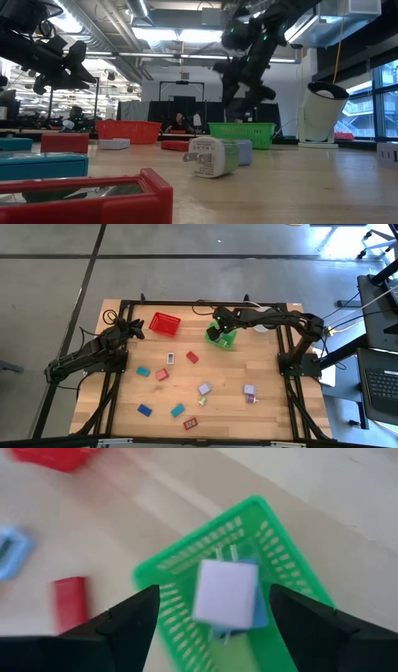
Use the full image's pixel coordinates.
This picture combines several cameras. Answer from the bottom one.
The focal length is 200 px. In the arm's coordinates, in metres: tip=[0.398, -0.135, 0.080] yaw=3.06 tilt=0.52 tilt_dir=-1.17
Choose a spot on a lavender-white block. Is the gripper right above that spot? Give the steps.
Lavender-white block: at (227, 592)
Going straight down, the gripper lands at: (225, 590)
Gap right in the picture ≈ 0.001 m
Gap up in the picture ≈ -0.002 m
Picture right, in the arm's axes = (cos(yaw), sin(yaw)) = (cos(3.06), sin(3.06)) = (-0.997, 0.082)
Picture up, in the arm's axes = (-sin(yaw), cos(yaw)) = (-0.082, -0.997)
Move = gap right · picture right + gap up · picture up = 0.001 · (-0.997, 0.082) + (-0.002) · (-0.082, -0.997) = (-0.001, 0.002) m
Target = tip + move = (0.398, -0.135) + (-0.001, 0.002) = (0.397, -0.133) m
Distance to move = √((-0.001)² + 0.002²) = 0.002 m
Lined up (within 0.02 m)? 0.002 < 0.02, so yes
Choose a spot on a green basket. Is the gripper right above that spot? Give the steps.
Green basket: at (187, 573)
Going straight down, the gripper lands at: (225, 590)
Gap right in the picture ≈ -0.041 m
Gap up in the picture ≈ 0.012 m
Picture right, in the arm's axes = (cos(yaw), sin(yaw)) = (cos(3.06), sin(3.06)) = (-0.997, 0.082)
Picture up, in the arm's axes = (-sin(yaw), cos(yaw)) = (-0.082, -0.997)
Move = gap right · picture right + gap up · picture up = -0.041 · (-0.997, 0.082) + 0.012 · (-0.082, -0.997) = (0.040, -0.015) m
Target = tip + move = (0.398, -0.135) + (0.040, -0.015) = (0.438, -0.150) m
Distance to move = √(0.040² + (-0.015)²) = 0.043 m
Lined up (within 0.02 m)? 0.043 ≥ 0.02, so no
